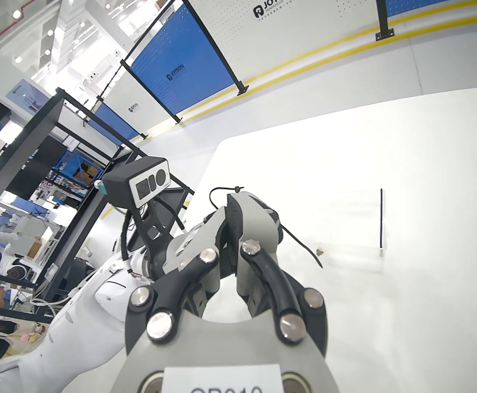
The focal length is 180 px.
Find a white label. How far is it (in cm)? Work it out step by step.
Pixel: (264, 378)
Edge pixels: (164, 378), (281, 378)
Size in pixels = 281 - 164 = 117 px
Actual size ~ 3.0 cm
Depth = focal length * actual size / size in pixels = 180 * 3.0 / 117 = 4.6 cm
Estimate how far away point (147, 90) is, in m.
2.987
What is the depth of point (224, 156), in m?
0.654
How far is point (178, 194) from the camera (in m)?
1.064
